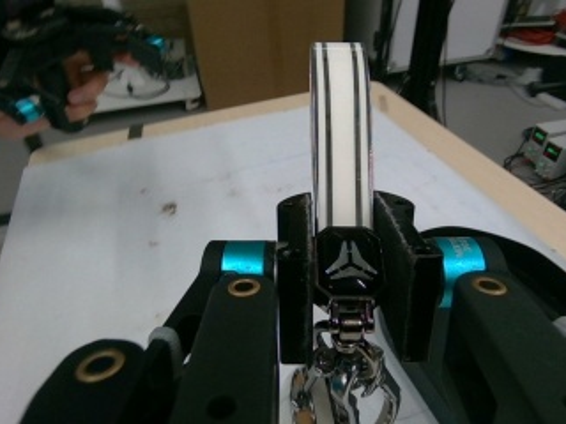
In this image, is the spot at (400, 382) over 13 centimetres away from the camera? Yes
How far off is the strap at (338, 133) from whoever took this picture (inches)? About 3.8 inches
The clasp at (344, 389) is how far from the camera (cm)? About 8.7 centimetres
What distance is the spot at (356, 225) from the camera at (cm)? About 9.4 centimetres
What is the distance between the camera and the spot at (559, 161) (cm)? About 144.5 centimetres
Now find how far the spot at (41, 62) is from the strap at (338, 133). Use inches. About 12.3 inches
